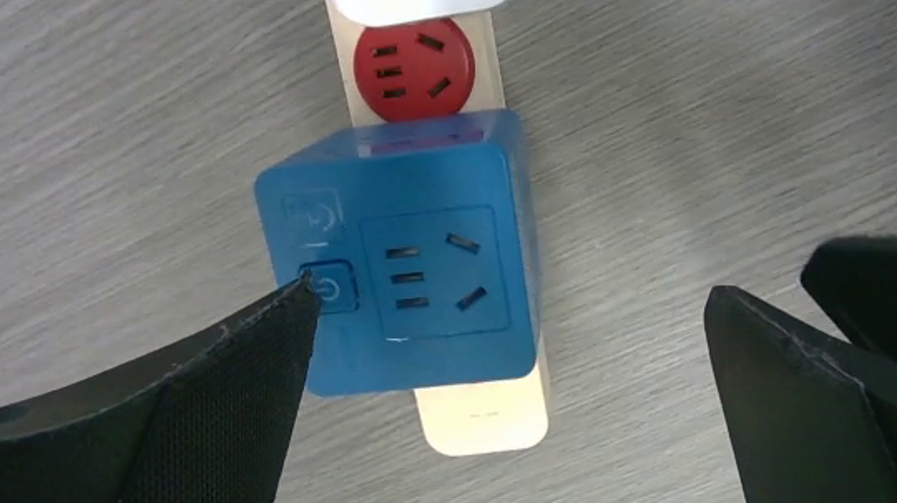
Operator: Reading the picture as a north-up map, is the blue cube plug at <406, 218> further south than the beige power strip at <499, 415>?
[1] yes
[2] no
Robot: 2
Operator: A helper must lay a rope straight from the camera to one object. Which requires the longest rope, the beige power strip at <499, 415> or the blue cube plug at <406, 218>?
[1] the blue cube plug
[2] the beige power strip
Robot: 2
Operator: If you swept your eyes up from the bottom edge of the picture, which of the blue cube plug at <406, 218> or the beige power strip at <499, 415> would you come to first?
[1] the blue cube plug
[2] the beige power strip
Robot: 2
